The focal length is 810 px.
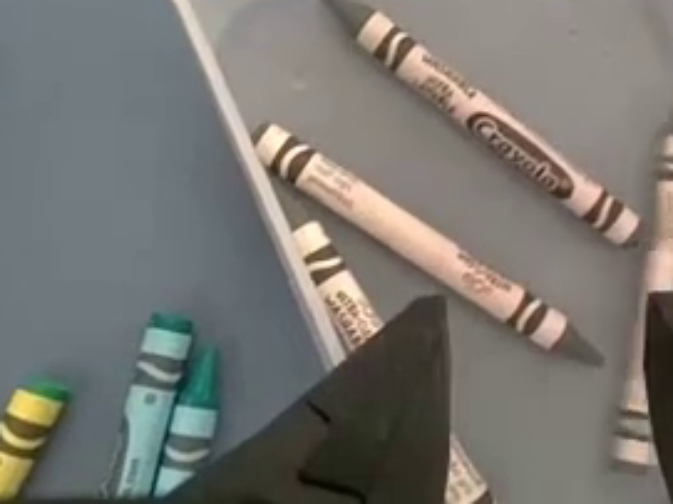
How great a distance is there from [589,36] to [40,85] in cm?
12.5

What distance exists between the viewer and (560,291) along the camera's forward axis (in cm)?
18.1

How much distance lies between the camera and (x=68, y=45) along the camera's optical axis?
0.590 feet

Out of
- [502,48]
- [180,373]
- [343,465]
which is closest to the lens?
[343,465]

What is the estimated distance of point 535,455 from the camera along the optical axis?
175mm

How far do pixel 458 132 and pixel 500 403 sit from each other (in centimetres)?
6.1

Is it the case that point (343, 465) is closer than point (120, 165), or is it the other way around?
point (343, 465)

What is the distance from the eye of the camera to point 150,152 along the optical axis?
7.01 inches

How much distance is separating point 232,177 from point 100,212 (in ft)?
0.089

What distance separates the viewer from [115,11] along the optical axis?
7.18 inches

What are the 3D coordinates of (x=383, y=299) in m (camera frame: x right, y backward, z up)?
(0.011, -0.176, -0.010)

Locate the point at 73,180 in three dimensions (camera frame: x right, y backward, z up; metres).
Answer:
(-0.053, -0.176, 0.015)

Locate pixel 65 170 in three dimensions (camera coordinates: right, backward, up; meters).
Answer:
(-0.054, -0.176, 0.017)

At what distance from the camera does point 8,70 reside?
17.8 cm

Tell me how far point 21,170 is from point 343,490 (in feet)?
0.439

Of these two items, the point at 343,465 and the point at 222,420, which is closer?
the point at 343,465

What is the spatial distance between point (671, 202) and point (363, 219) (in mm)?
74

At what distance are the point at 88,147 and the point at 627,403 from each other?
0.424ft

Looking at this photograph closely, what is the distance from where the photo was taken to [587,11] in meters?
0.192

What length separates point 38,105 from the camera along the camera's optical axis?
6.98 inches

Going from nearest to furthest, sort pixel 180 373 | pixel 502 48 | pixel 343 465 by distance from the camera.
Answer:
pixel 343 465 → pixel 180 373 → pixel 502 48

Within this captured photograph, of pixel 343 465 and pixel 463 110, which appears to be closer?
pixel 343 465

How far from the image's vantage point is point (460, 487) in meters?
0.169
